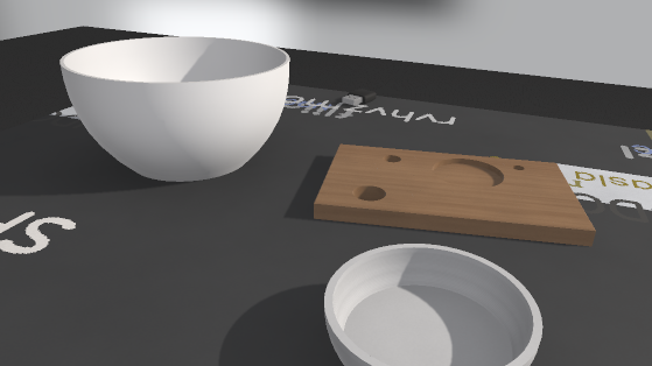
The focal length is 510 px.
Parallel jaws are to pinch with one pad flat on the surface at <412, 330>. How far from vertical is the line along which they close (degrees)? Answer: 0
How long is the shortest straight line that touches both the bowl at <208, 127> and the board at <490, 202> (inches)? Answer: 1.5
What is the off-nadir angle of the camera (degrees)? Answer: 64
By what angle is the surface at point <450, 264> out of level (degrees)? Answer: 80
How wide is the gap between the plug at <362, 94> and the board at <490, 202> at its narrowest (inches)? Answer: 4.1
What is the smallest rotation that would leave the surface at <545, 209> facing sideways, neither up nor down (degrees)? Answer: 90
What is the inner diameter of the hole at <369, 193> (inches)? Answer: 0.7
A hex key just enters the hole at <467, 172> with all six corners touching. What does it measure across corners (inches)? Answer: 1.6
